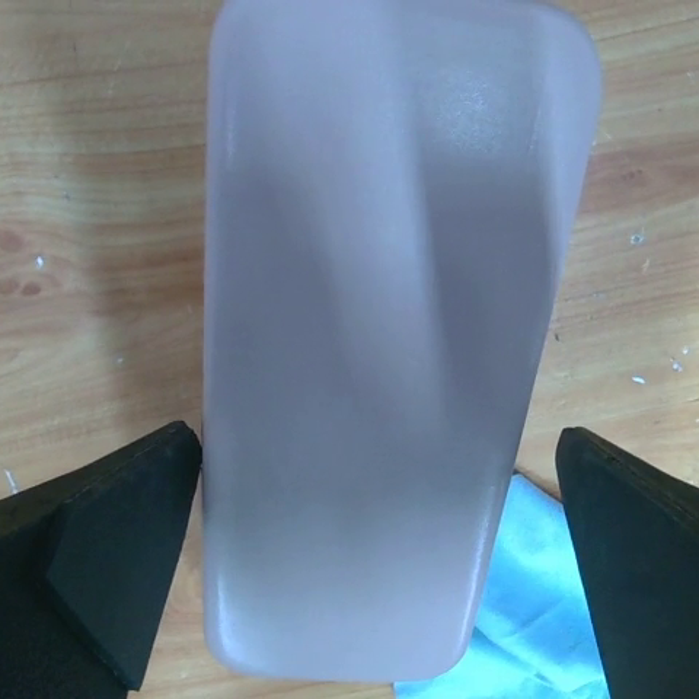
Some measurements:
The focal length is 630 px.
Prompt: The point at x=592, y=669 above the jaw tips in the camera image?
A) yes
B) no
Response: B

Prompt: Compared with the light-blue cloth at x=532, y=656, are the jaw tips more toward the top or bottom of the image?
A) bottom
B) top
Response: B

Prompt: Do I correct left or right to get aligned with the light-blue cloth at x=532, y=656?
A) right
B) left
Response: A

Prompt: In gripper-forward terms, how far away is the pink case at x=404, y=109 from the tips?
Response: 1.8 cm

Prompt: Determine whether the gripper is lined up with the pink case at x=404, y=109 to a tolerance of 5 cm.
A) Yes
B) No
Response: B

